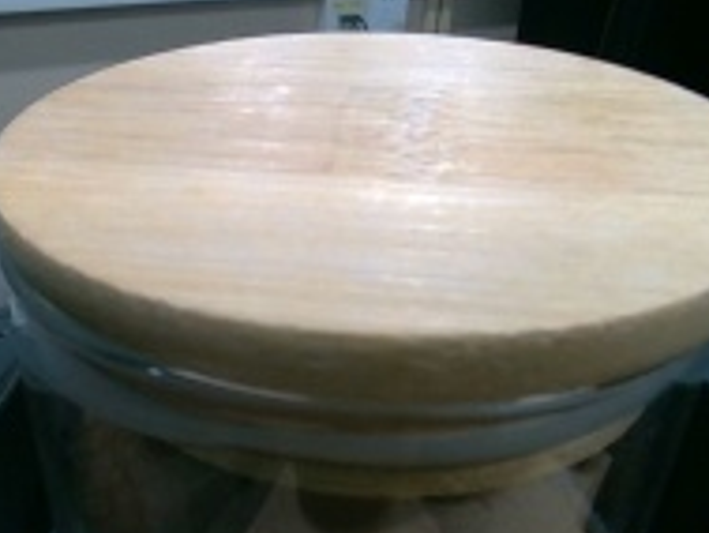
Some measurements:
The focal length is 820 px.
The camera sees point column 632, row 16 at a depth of 1464 mm.
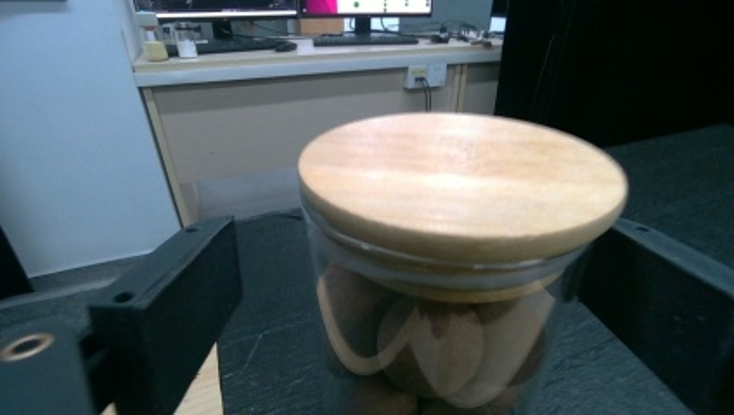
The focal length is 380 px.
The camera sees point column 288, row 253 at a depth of 528 mm.
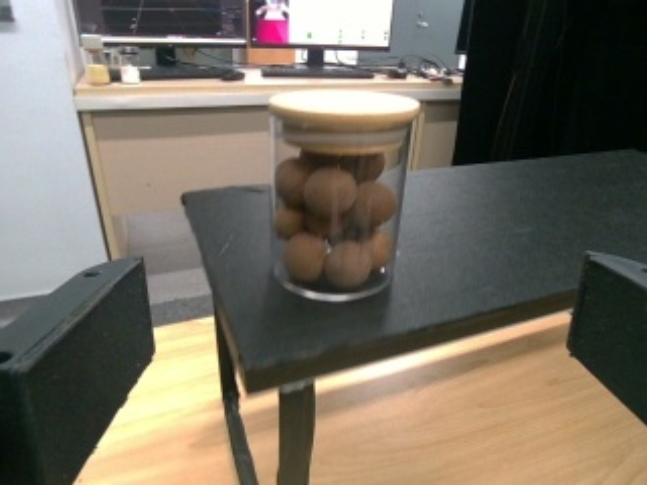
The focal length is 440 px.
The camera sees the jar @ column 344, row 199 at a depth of 196 mm.
